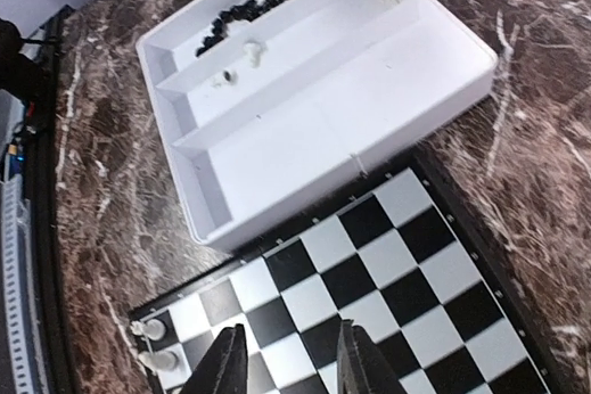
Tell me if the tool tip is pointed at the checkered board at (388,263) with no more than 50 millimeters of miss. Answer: no
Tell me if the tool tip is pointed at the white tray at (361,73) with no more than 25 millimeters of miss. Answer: no
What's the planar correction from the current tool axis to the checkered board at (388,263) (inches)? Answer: right by 2.6 inches; down by 3.8 inches
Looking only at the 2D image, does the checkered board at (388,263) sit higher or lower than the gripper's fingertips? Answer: higher
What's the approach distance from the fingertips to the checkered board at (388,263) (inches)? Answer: 5.2 inches
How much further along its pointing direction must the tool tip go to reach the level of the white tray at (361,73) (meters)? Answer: 0.275 meters
